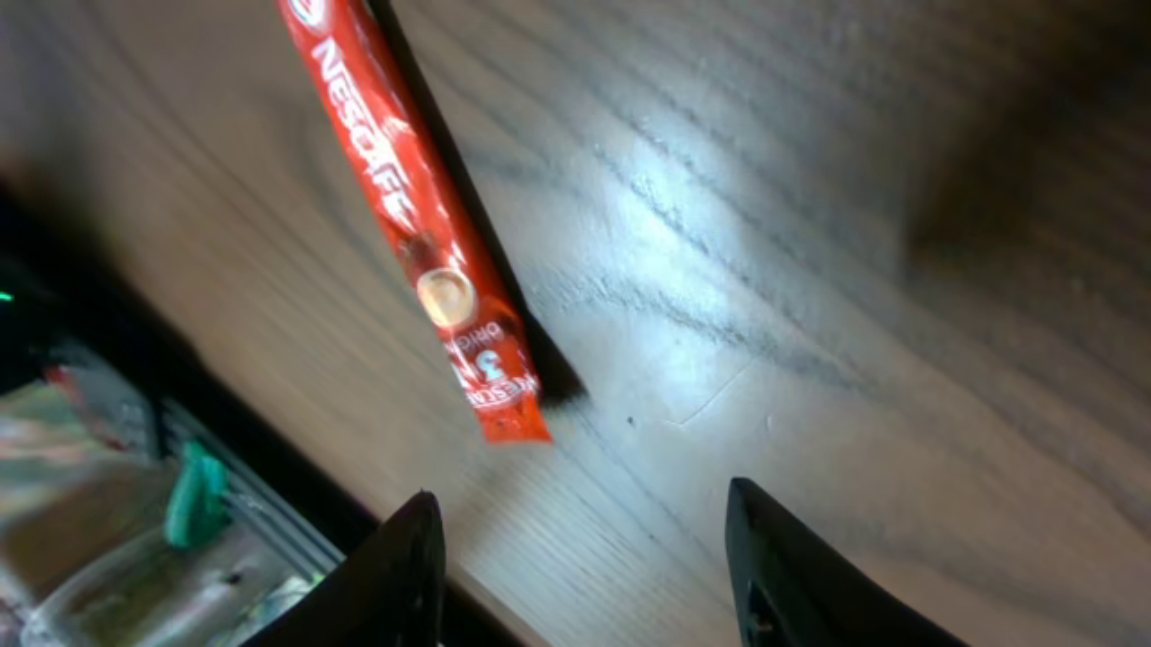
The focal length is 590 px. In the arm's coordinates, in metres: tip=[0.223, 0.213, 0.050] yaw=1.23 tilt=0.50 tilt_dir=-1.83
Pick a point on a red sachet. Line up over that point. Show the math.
Red sachet: pixel (405, 182)
Where the gripper would land: (696, 359)
Gap right in the image ~ -0.081 m
Gap up in the image ~ 0.037 m
Image right, in the arm's axes = (cos(yaw), sin(yaw)) = (cos(1.23), sin(1.23)) = (0.334, 0.942)
Image up, in the arm's axes = (-sin(yaw), cos(yaw)) = (-0.942, 0.334)
Move = gap right * image right + gap up * image up = -0.081 * (0.334, 0.942) + 0.037 * (-0.942, 0.334) = (-0.062, -0.064) m
New position = tip + move = (0.223, 0.213) + (-0.062, -0.064) = (0.161, 0.149) m
Length of the move = sqrt((-0.062)**2 + (-0.064)**2) = 0.089 m
Lined up before the move (within 0.02 m)? 0.089 >= 0.02, so no
